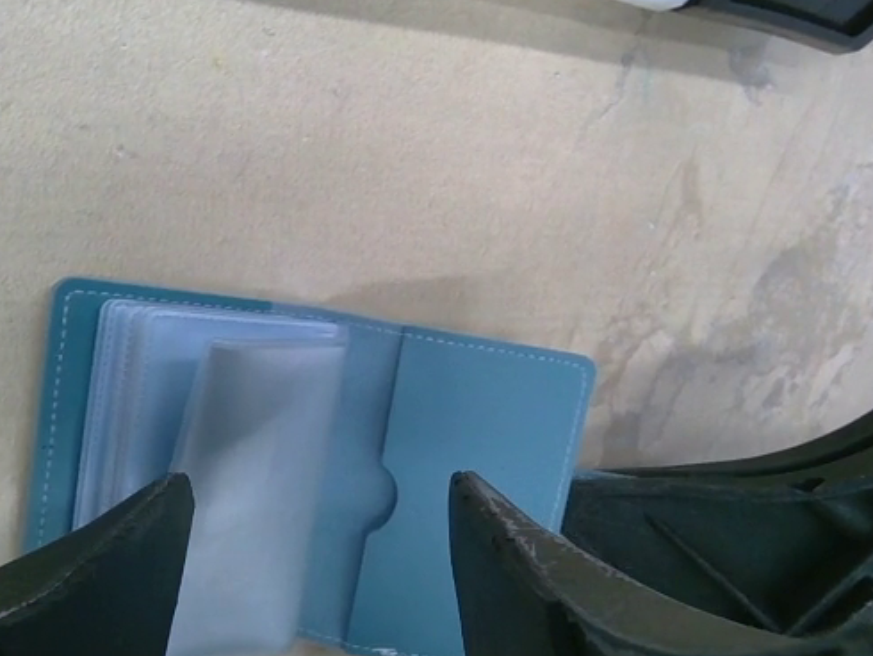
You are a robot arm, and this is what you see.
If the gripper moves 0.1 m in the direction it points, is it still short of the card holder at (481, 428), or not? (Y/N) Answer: N.
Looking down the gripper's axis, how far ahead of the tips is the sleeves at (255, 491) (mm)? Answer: 15 mm.
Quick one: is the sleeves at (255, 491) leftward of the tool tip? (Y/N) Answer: Y.
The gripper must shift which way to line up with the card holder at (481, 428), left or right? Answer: Right.
